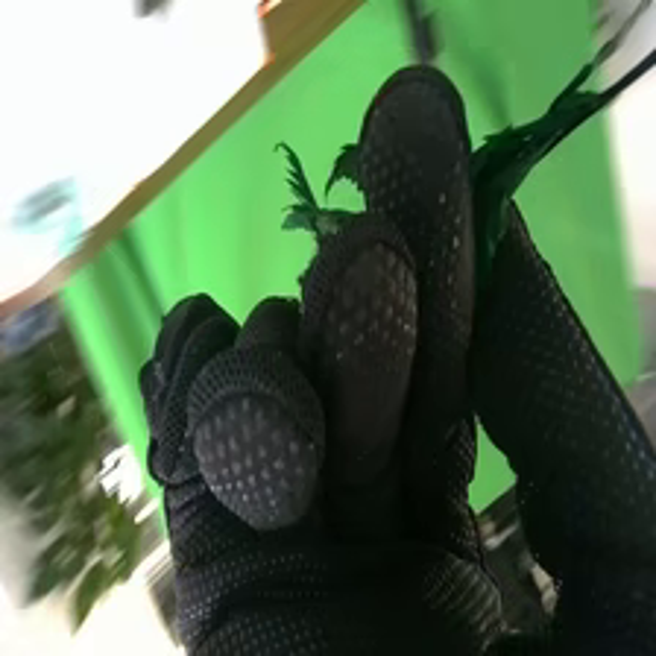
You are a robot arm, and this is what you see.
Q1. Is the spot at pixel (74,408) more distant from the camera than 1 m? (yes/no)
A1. Yes.

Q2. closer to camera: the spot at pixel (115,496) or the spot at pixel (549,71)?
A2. spot at pixel (549,71)

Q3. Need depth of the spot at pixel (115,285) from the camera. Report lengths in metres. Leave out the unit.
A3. 1.22

